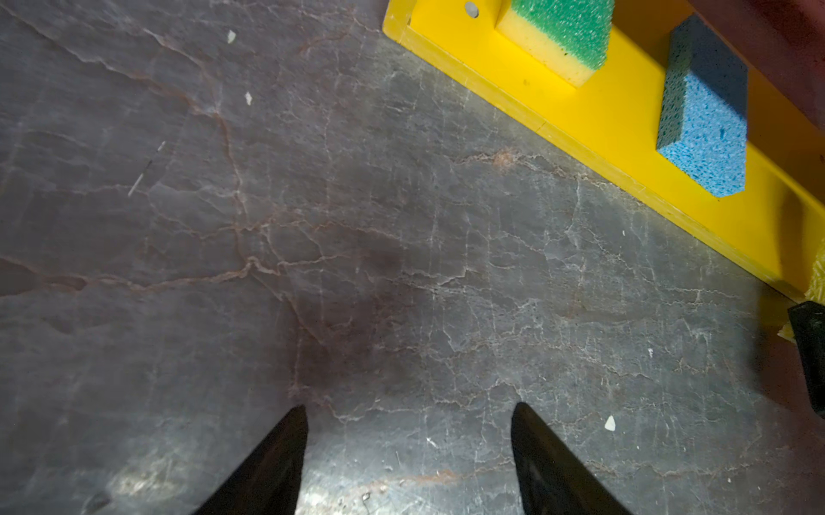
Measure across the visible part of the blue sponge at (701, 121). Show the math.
Actual size ≈ 12.4 cm
Edges: (700, 184), (705, 25)
Size in the image = √((705 - 700)² + (184 - 25)²) = 159 px
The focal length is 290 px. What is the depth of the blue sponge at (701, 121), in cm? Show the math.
Depth = focal length × actual size / size in the image = 290 × 12.4 / 159 = 22.6 cm
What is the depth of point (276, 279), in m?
0.129
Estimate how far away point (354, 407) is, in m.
0.133
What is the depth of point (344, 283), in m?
0.139
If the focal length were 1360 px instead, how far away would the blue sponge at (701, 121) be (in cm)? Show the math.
Depth = focal length × actual size / size in the image = 1360 × 12.4 / 159 = 106.1 cm
